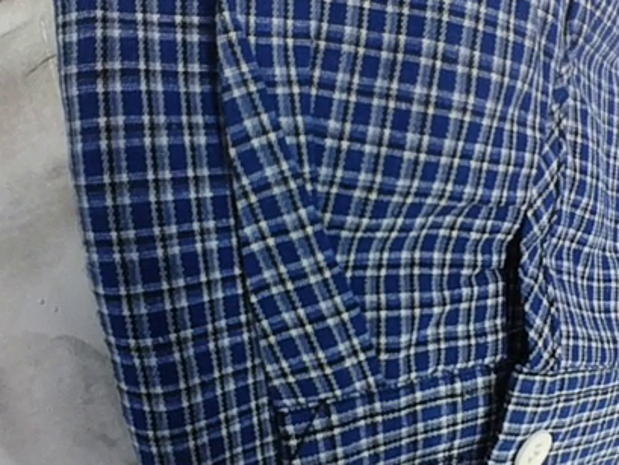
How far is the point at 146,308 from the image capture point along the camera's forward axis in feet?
0.270

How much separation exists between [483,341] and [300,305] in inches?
1.67

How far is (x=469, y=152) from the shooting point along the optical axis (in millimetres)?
94

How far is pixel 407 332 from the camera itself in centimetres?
10.0

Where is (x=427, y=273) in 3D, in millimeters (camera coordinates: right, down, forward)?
(24, 8, 104)

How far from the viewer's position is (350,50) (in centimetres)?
8.8

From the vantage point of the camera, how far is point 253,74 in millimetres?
82

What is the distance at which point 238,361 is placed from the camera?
0.306 ft

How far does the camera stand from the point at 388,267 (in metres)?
0.102

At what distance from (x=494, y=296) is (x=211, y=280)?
0.061 meters

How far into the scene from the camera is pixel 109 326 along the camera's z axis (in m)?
0.082

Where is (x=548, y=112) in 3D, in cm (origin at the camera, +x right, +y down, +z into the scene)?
(5.2, -2.7, 10.3)

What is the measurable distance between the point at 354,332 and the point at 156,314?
37mm

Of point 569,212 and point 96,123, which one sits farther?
point 569,212

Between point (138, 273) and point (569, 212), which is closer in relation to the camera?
point (138, 273)

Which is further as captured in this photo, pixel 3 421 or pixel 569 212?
pixel 569 212

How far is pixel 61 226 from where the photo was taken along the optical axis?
8.7cm

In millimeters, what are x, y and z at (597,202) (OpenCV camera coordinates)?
(71, -8, 113)

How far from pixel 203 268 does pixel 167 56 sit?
0.120 feet

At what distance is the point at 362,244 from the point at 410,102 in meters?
0.029

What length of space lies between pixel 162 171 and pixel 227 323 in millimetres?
30
